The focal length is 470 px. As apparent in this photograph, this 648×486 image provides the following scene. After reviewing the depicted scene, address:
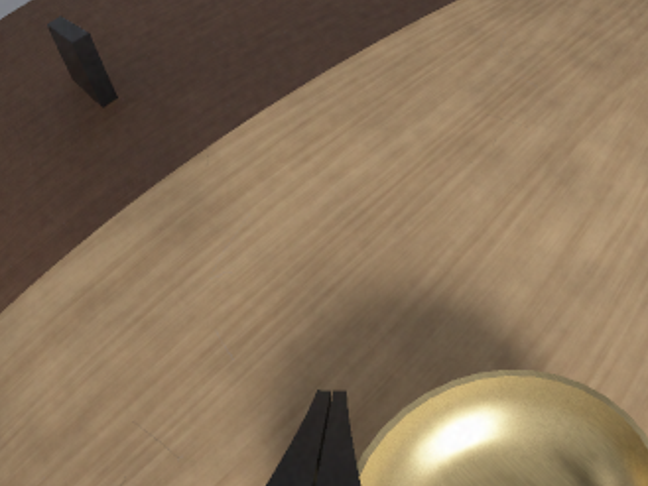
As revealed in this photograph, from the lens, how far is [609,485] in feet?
0.53

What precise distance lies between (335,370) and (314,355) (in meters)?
0.01

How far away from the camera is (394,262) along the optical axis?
0.27 meters

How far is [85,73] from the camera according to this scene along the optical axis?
5.265 feet

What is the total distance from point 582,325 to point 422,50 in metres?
0.29

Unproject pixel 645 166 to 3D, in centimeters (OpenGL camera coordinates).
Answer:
(23.3, 5.8, -28.7)

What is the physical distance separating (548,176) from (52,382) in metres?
0.34

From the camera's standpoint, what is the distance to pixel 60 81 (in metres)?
1.99

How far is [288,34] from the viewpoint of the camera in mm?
1873

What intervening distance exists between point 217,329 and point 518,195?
0.662 ft

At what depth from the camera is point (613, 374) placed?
20.5 centimetres

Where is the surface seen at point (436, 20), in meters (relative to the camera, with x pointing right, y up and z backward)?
(0.111, 0.229, -0.440)

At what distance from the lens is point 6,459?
8.57 inches

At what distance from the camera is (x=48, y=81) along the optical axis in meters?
2.02

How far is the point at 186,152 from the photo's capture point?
146.6 cm

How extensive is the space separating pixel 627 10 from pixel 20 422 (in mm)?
703

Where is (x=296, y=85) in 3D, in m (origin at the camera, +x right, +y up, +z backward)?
(-0.103, 0.555, -1.613)

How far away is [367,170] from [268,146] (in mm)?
79
